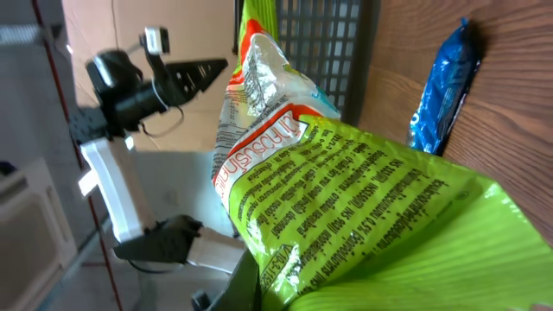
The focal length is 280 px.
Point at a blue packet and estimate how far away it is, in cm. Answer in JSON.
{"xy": [455, 65], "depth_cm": 28.9}
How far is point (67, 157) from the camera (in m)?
2.504
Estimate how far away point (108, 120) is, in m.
0.481
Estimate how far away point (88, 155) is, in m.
0.475
